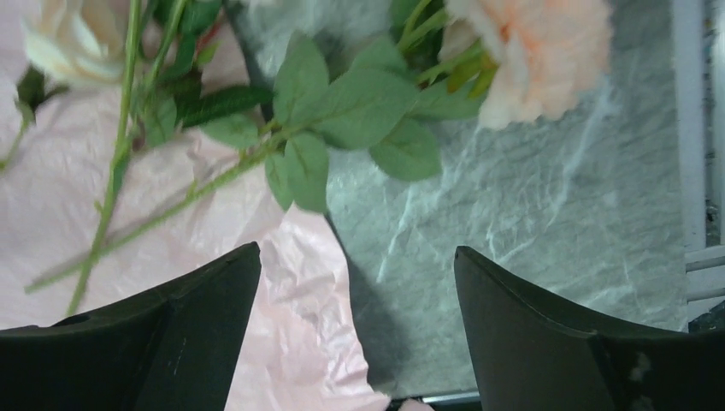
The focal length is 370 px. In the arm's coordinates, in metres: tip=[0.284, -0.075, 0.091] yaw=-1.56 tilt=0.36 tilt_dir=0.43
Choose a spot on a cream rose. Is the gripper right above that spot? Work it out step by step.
Cream rose: pixel (76, 33)
Spot straight below the gripper: (377, 177)
Error right in the image ≈ -0.133 m
Error up in the image ≈ 0.073 m
Image right, in the arm's axes = (cos(yaw), sin(yaw)) = (cos(-1.56), sin(-1.56)) = (0.011, -1.000)
Image up, in the arm's axes = (-sin(yaw), cos(yaw)) = (1.000, 0.011)
Move = error right * image right + error up * image up = -0.133 * (0.011, -1.000) + 0.073 * (1.000, 0.011) = (0.072, 0.134) m
New position = tip + move = (0.284, -0.075) + (0.072, 0.134) = (0.356, 0.059) m
Length of the move = sqrt(0.072^2 + 0.134^2) = 0.152 m
Lined up (within 0.02 m)? 0.152 >= 0.02, so no
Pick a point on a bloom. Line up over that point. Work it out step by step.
Bloom: pixel (545, 38)
Spot straight below the gripper: (377, 177)
Error right in the image ≈ 0.062 m
Error up in the image ≈ 0.076 m
Image right, in the arm's axes = (cos(yaw), sin(yaw)) = (cos(-1.56), sin(-1.56)) = (0.011, -1.000)
Image up, in the arm's axes = (-sin(yaw), cos(yaw)) = (1.000, 0.011)
Move = error right * image right + error up * image up = 0.062 * (0.011, -1.000) + 0.076 * (1.000, 0.011) = (0.077, -0.061) m
New position = tip + move = (0.284, -0.075) + (0.077, -0.061) = (0.361, -0.136) m
Length of the move = sqrt(0.077^2 + (-0.061)^2) = 0.098 m
Lined up before the move (within 0.02 m)? 0.098 >= 0.02, so no
